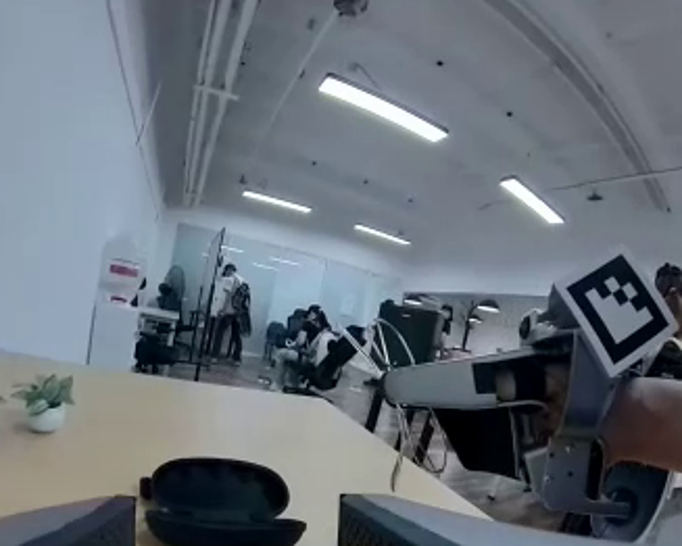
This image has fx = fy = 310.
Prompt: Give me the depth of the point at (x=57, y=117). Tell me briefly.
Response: The depth of the point at (x=57, y=117) is 80.0 cm.

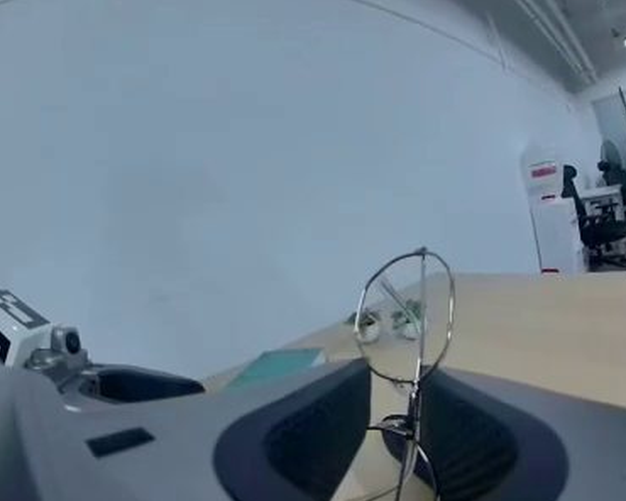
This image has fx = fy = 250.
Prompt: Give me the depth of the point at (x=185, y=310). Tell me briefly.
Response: The depth of the point at (x=185, y=310) is 71.7 cm.

